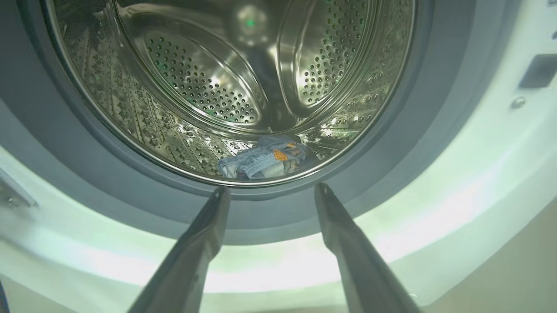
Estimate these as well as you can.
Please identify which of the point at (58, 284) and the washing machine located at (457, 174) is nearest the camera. washing machine located at (457, 174)
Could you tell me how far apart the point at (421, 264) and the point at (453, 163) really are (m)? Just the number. 0.144
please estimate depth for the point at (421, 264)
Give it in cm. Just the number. 23.1
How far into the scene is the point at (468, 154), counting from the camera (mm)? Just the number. 145
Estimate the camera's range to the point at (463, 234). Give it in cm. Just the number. 19.7
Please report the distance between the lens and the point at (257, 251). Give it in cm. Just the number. 21.0
